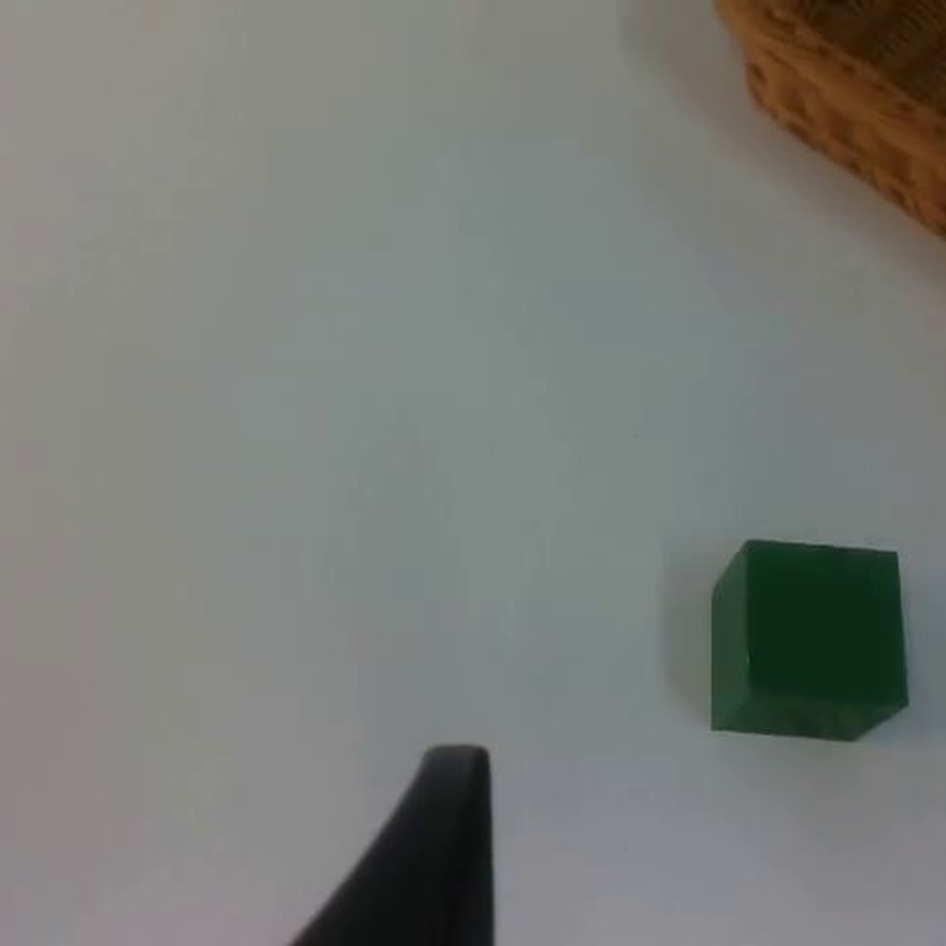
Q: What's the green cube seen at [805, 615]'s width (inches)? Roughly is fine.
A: It measures about 2 in.
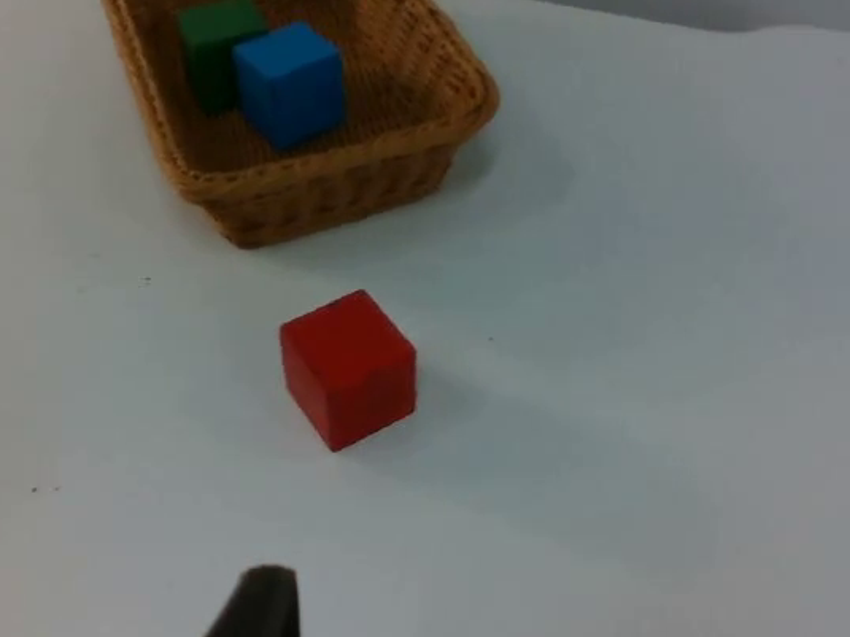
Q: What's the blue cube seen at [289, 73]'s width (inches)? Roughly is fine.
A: It measures about 3 in.
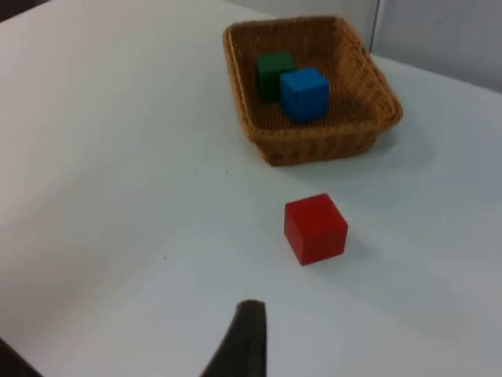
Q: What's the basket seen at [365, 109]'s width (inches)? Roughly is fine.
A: It measures about 8 in.
